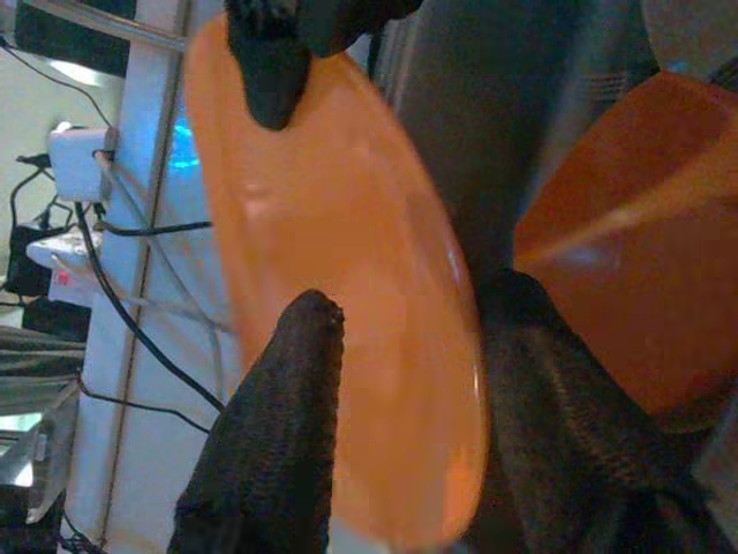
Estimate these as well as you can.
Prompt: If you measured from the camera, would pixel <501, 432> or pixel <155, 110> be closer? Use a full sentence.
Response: Of pixel <501, 432> and pixel <155, 110>, the lower depth value goes to pixel <501, 432>.

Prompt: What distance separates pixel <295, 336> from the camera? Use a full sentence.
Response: Pixel <295, 336> appears at a camera distance of 0.080 m.

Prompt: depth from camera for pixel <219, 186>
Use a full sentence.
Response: Seen from the camera, pixel <219, 186> lies at a depth of 0.238 m.

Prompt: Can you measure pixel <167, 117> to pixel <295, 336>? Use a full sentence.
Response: In the real scene, pixel <167, 117> and pixel <295, 336> are separated by 0.444 m, point to point.

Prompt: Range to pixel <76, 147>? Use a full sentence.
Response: Seen from the camera, pixel <76, 147> lies at a depth of 0.415 m.

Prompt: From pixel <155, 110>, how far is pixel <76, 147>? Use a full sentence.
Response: The 3D distance between pixel <155, 110> and pixel <76, 147> comes to 0.077 m.

